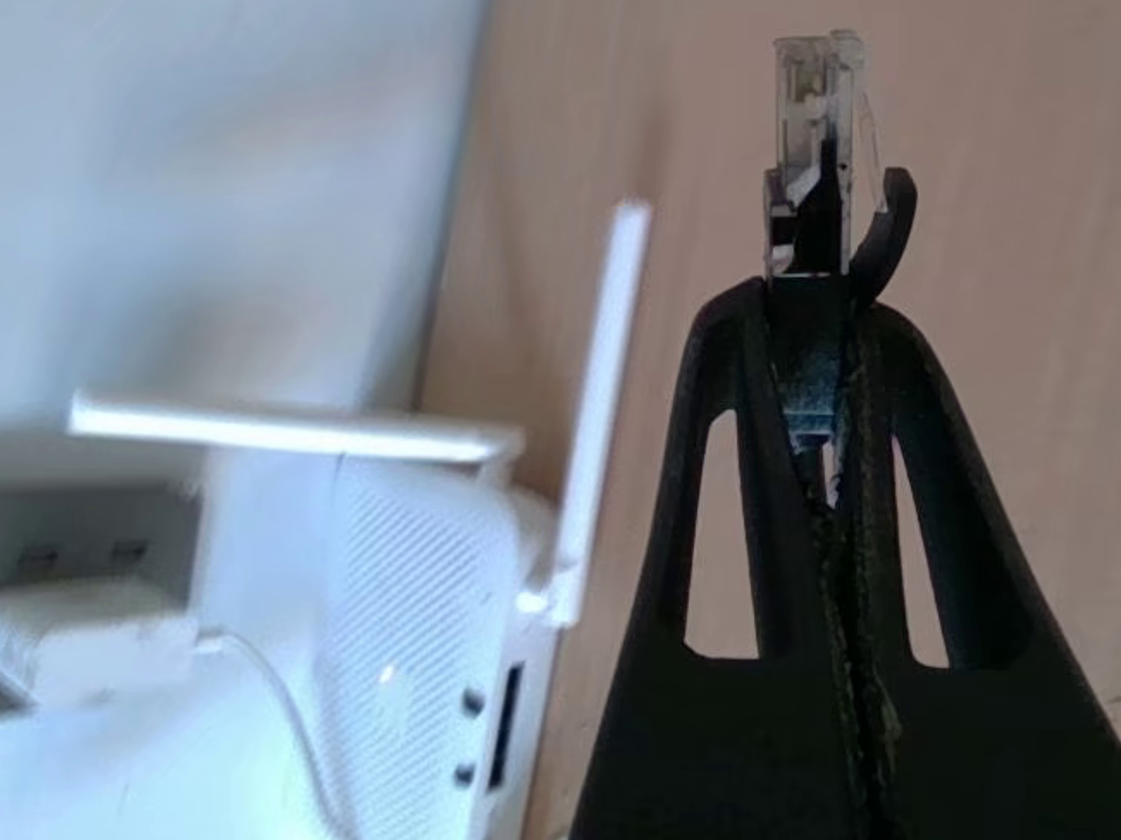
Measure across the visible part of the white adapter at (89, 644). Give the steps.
True size ≈ 4.6 cm
Opposite edges: (85, 581), (93, 701)
Size in the image = √((93 − 85)² + (701 − 581)²) = 120 px
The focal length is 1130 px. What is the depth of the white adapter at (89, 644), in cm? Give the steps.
Distance from the camera = focal length × true size ÷ size in the image = 1130 × 4.6 ÷ 120 = 43.3 cm
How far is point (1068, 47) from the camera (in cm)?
35.0
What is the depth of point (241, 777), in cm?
50.3
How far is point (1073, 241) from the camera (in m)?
0.350
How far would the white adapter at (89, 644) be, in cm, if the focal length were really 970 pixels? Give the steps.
Distance from the camera = focal length × true size ÷ size in the image = 970 × 4.6 ÷ 120 = 37.2 cm
